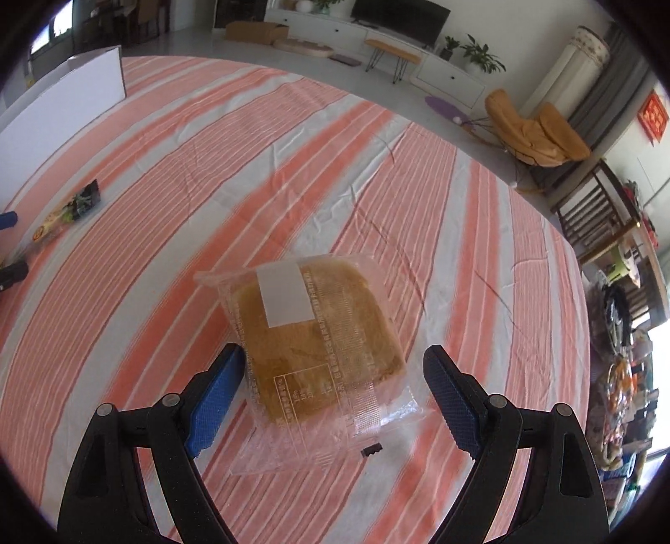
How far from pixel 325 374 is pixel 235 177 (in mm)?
178

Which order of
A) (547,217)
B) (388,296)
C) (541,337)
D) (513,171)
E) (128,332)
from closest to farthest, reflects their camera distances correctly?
(128,332) < (388,296) < (541,337) < (547,217) < (513,171)

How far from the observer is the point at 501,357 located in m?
0.18

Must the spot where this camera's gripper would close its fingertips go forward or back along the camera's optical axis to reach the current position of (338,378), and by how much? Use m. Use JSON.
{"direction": "back", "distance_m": 0.027}

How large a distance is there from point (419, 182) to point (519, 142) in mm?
1489

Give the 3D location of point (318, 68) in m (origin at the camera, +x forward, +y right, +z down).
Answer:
(1.574, -0.102, -1.672)

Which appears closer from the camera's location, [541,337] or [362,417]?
[362,417]

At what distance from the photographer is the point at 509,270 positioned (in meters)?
0.23

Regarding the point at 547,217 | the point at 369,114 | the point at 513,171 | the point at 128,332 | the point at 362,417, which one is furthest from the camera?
the point at 513,171

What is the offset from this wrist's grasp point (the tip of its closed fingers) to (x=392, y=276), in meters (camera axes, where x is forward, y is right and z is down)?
(0.062, 0.045, -0.037)

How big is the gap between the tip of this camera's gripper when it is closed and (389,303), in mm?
68

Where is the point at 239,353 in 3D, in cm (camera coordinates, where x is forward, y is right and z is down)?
(10.3, -4.0, 3.3)

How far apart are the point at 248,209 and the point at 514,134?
65.42 inches

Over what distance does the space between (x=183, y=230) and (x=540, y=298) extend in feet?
1.21

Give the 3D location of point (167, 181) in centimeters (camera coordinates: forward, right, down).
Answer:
(18.2, -14.3, -8.4)

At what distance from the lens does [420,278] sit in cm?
19.7

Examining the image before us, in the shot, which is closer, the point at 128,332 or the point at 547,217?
the point at 128,332

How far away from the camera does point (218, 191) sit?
0.19 m

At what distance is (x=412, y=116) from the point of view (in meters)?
1.46

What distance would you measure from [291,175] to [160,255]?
5.07 inches

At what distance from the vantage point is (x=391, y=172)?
0.821ft

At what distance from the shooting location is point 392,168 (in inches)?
10.01

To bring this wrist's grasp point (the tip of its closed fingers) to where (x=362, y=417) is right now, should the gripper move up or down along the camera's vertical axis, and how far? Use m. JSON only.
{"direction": "down", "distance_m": 0.025}

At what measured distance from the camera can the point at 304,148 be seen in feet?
0.78

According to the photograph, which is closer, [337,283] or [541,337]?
[337,283]

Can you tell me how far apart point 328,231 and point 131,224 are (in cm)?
16.2

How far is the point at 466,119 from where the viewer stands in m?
1.70
